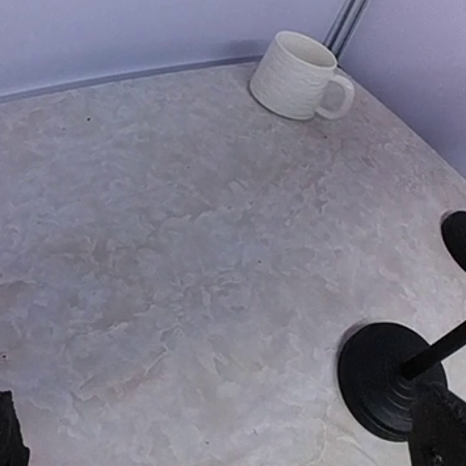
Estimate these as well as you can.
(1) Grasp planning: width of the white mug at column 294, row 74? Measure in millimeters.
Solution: 132 mm
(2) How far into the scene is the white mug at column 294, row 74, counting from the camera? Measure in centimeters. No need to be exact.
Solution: 56 cm
